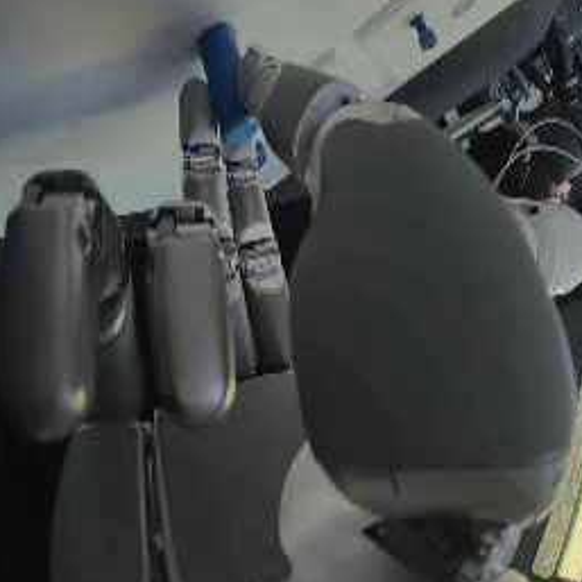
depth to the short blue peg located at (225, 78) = 102 millimetres.
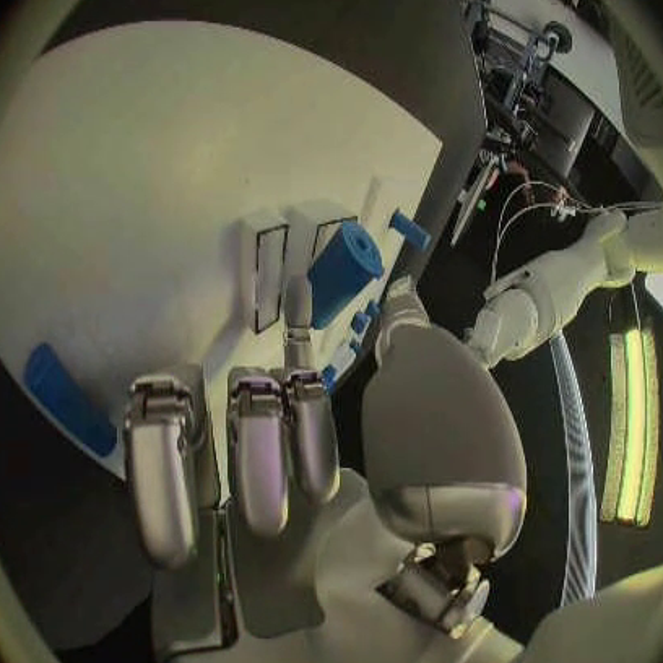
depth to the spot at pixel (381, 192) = 176 millimetres.
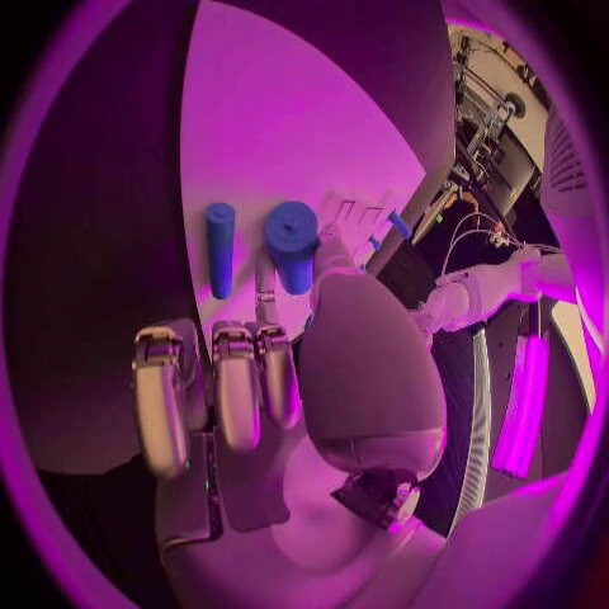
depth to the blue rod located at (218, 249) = 79 millimetres.
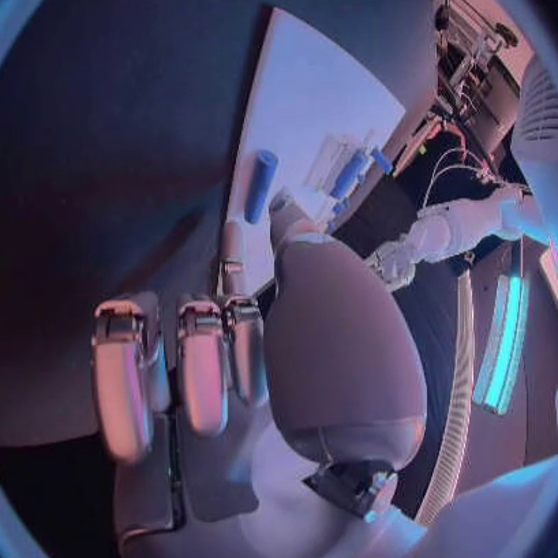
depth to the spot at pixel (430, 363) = 1298 millimetres.
